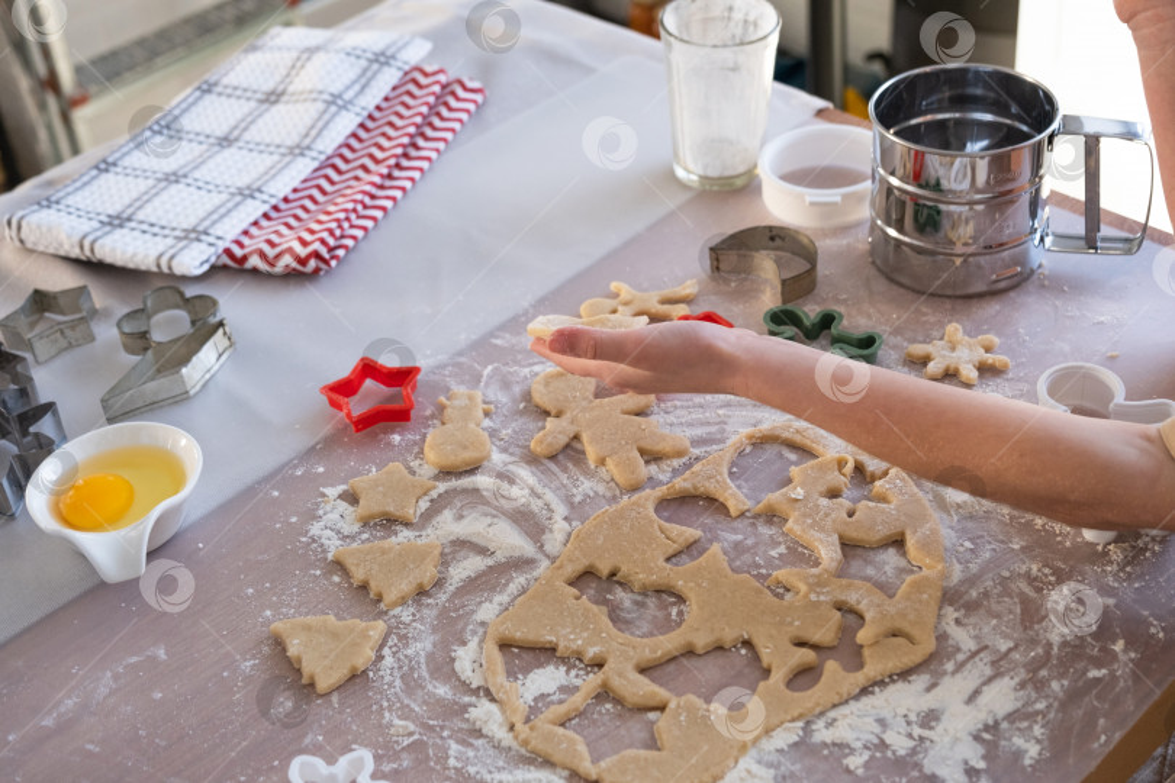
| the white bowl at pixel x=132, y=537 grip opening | 10 cm. |
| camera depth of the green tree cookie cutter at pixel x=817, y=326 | 113 cm. |
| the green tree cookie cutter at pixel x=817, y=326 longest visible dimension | 8 cm. |
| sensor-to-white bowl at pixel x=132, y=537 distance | 102 cm. |
